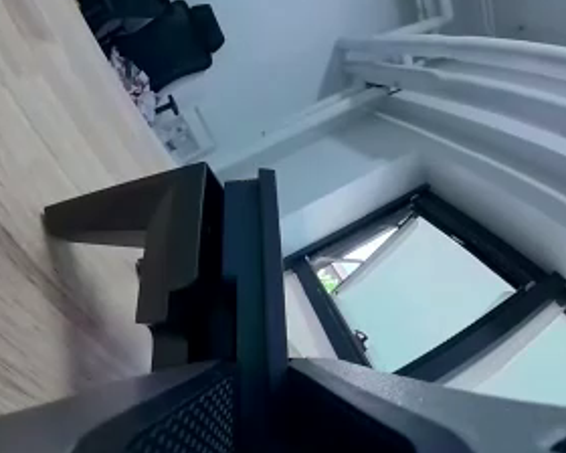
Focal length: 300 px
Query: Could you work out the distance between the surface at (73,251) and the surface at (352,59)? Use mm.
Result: 2604mm
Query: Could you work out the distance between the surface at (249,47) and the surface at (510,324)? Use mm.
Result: 2309mm
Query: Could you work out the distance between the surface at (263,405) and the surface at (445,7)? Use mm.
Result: 2727mm
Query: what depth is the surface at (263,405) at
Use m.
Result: 0.090m
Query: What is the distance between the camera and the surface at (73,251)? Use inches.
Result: 6.1in
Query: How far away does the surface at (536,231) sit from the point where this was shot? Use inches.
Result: 43.0in
